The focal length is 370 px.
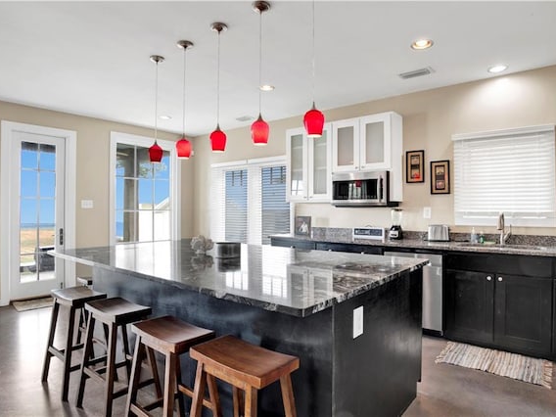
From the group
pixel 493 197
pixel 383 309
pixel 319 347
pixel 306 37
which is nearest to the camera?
pixel 319 347

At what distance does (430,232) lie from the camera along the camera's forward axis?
153 inches

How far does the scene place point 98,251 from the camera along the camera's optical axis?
3017 millimetres

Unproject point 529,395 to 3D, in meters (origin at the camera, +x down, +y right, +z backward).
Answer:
(1.26, 1.68, -2.42)

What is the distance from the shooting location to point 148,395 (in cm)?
247

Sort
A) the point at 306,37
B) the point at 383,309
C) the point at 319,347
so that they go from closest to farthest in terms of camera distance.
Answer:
the point at 319,347, the point at 383,309, the point at 306,37

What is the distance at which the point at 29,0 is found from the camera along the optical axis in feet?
7.99

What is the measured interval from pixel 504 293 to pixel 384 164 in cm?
174

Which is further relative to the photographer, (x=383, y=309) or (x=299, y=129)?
(x=299, y=129)

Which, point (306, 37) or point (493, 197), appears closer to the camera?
point (306, 37)

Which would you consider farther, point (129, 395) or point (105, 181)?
point (105, 181)

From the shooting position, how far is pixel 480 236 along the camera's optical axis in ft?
12.0

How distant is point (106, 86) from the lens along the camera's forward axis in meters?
4.08

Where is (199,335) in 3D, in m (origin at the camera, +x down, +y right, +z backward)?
(0.64, -0.39, -1.87)

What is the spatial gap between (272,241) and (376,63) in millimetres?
2457

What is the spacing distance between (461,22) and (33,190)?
5252 mm

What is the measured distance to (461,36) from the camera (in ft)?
9.17

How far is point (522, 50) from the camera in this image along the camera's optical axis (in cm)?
301

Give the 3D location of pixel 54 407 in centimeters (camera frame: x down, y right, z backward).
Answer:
(125, -140, -236)

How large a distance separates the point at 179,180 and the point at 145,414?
16.4 feet

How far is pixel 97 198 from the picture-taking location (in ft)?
18.1

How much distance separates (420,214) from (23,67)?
426 centimetres

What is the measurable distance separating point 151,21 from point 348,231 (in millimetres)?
3152
